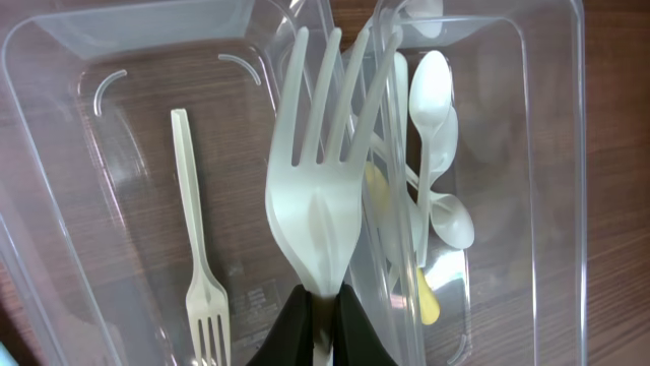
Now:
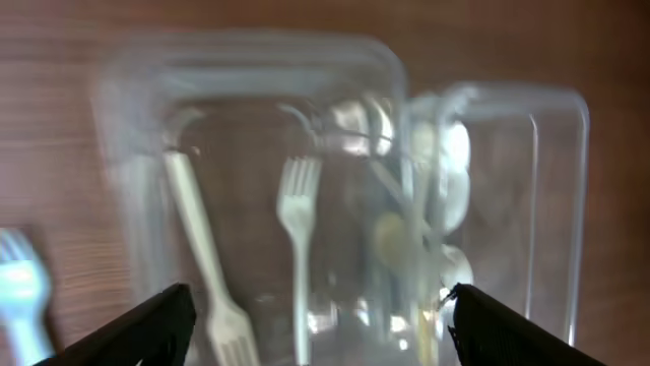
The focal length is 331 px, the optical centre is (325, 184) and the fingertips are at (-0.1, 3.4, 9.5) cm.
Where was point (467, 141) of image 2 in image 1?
[448, 72]
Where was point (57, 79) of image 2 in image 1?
out of view
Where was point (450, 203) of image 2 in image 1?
[435, 145]
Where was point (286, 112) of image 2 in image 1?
[227, 61]
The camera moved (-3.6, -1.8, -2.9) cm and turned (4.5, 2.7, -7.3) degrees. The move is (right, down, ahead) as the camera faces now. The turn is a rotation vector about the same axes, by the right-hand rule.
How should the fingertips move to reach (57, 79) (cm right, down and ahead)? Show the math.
In image 1: out of view, so can't triangulate
Estimated depth ≈ 18.9 cm
Right of the camera ≈ -15.6 cm
Down from the camera ≈ -6.0 cm
From the fingertips = (right, down, depth) − fingertips = (-15.6, -6.0, 18.9) − (-0.1, 3.4, 9.5) = (-15.5, -9.4, 9.4) cm
Would the fingertips close on that exact spot? no
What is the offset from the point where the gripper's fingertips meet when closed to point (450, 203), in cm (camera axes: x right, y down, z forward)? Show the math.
In image 1: (435, 145)
Lens distortion: small
With the camera's turn undone = (435, 145) rotated by (-4.5, -2.7, 7.3) degrees = (420, 184)
Parallax in x = 420 − 450 = -30 px
Pixels from centre = 420 − 325 = 95 px
Depth = (focal length × move right − pixels from centre × move ahead) ÷ parallax = (331 × (-3.6) − 95 × (-2.9)) ÷ (-30) = (-1191.6 − (-275.5)) ÷ (-30) = -916.1 ÷ (-30) = 30.5 cm
Right of the camera = (x − centre x) × depth ÷ focal length = (450 − 325) × 30.5 ÷ 331 = 11.5 cm
Down from the camera = (y − centre y) × depth ÷ focal length = (203 − 184) × 30.5 ÷ 331 = 1.8 cm
From the fingertips = (right, down, depth) − fingertips = (11.5, 1.8, 30.5) − (-0.1, 3.4, 9.5) = (11.6, -1.6, 21.0) cm
Would the fingertips close on that exact spot? no
